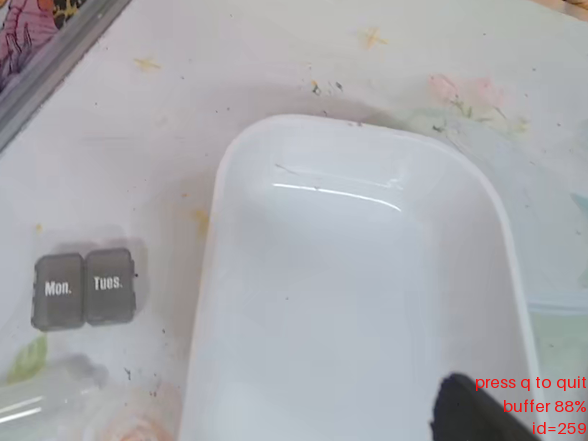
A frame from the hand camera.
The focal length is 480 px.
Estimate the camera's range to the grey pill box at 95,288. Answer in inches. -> about 10.8 inches
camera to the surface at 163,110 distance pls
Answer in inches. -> about 13.9 inches
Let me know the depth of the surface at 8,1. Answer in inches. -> about 13.1 inches
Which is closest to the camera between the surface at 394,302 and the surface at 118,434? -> the surface at 118,434
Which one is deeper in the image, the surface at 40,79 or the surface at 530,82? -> the surface at 530,82
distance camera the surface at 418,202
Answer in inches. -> about 13.5 inches
